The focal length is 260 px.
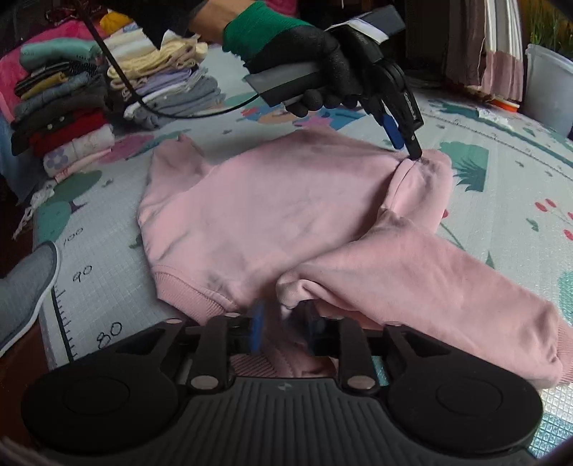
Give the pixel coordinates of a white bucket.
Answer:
(548, 82)

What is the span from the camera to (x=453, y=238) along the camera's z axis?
22.1 centimetres

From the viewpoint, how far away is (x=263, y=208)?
10.88 inches

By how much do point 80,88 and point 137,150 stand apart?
23.5 cm

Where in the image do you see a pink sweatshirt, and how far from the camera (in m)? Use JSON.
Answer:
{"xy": [258, 215], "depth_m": 0.269}

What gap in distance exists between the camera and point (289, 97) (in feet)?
0.76

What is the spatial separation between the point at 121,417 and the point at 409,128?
0.30m

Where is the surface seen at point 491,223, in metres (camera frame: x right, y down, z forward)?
(0.238, -0.019, 0.231)

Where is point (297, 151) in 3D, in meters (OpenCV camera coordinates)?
(0.021, -0.122, 0.352)

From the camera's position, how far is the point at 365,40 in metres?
0.19

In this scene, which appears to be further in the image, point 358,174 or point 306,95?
point 358,174

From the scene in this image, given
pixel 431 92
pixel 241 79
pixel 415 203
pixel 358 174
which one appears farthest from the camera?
pixel 241 79

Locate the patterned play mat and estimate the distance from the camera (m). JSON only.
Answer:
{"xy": [501, 201], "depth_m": 0.258}

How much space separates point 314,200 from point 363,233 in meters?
0.07

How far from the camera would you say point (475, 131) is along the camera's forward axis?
0.45 m

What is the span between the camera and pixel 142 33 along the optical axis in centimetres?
45.0

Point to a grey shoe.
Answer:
(25, 287)

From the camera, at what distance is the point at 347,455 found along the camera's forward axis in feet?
0.11

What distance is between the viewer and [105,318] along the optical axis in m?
0.19

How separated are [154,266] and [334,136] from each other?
30.6 centimetres

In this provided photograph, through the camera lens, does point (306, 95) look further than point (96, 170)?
No
